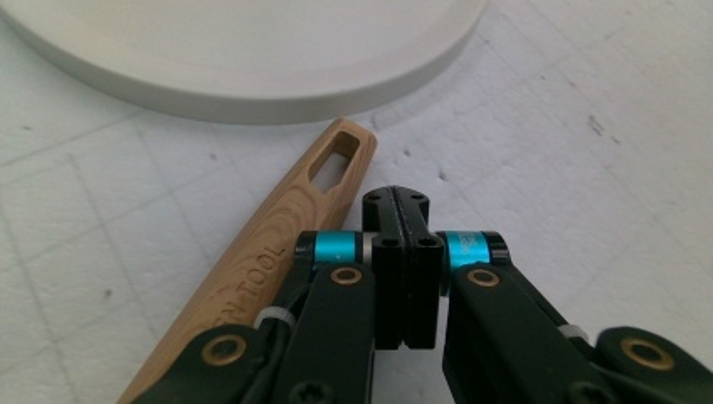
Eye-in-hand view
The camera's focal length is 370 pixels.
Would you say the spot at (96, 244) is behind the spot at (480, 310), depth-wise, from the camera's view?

Yes.

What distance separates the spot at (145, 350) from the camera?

0.091 m.

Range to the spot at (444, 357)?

0.075 m.

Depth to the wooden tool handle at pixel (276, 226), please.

0.093 m.

